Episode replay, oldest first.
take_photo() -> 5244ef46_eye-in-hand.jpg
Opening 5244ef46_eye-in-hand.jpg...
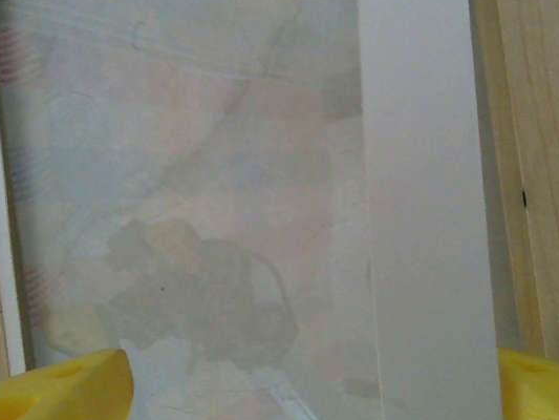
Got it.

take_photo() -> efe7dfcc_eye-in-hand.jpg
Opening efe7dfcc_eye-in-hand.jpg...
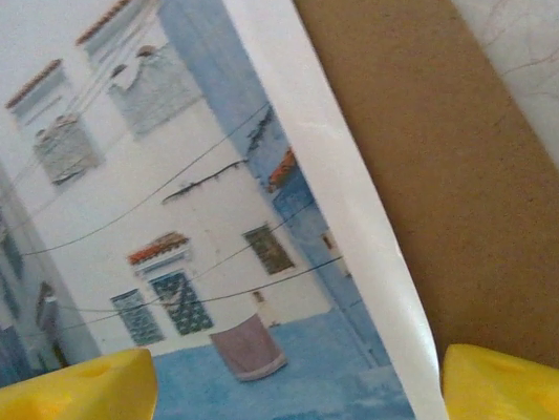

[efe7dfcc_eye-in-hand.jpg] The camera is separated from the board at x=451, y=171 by 9 cm.
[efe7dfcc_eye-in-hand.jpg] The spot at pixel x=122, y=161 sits 13 cm from the camera.
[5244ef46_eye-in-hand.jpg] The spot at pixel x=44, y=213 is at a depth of 27 cm.
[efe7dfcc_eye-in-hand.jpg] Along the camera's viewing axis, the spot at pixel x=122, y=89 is 12 cm out.
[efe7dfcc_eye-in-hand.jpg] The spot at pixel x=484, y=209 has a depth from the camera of 8 cm.
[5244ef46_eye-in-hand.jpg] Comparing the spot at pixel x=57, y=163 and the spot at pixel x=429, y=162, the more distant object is the spot at pixel x=57, y=163.
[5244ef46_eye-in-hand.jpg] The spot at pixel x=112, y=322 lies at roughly 24 cm from the camera.
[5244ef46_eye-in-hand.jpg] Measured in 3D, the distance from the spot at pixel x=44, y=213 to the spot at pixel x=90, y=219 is 5 cm.
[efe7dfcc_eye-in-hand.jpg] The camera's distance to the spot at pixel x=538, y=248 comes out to 8 cm.
